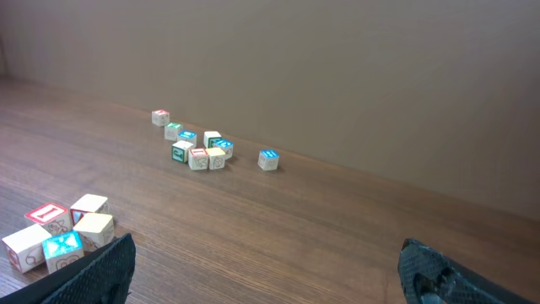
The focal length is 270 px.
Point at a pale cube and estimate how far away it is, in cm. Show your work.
Location: (23, 247)
Opposite edges: (21, 229), (37, 264)
Span in pixels = √((37 − 21)² + (264 − 229)²) = 38 px
Actual span ≈ 3.9 cm
Distance from the camera = focal length × actual span ÷ span in pixels = 270 × 3.9 ÷ 38 = 27.7 cm
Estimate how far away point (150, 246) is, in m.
0.327
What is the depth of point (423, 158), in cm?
56.8
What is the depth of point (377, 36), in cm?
51.0
